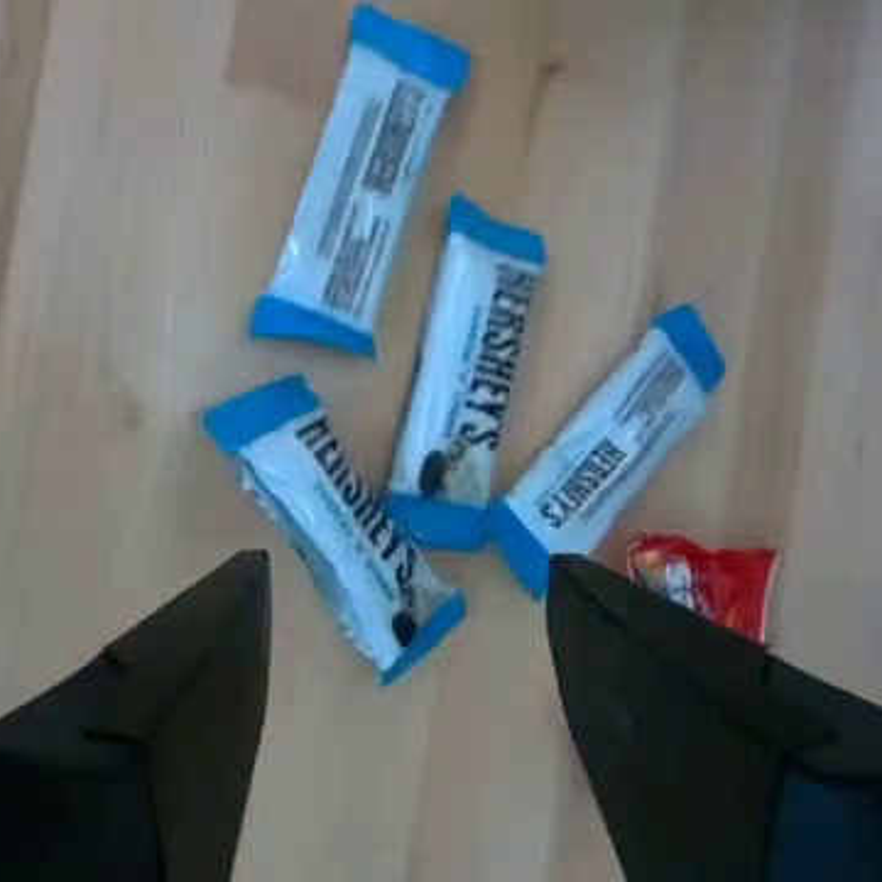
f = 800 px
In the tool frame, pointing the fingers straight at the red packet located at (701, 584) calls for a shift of 9.9 cm to the right and 6.5 cm down.
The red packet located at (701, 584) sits 16.4 cm from the gripper's fingertips.
